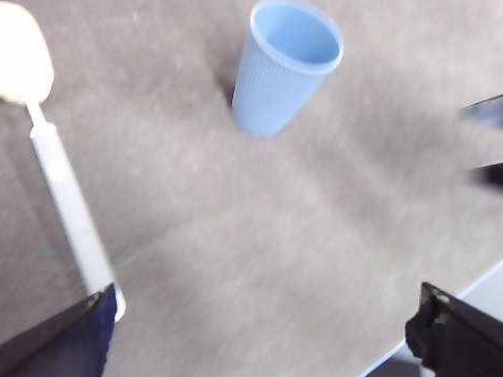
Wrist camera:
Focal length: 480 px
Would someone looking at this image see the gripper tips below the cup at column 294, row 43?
yes
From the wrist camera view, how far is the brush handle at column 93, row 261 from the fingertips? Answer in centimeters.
25 cm
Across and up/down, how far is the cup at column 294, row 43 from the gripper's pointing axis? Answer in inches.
right by 1 in / up by 2 in
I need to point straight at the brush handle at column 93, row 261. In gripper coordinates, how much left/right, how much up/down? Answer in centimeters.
left by 13 cm / down by 9 cm
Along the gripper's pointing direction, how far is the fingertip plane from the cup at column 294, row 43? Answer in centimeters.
36 cm
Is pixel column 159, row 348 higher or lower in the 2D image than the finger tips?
lower
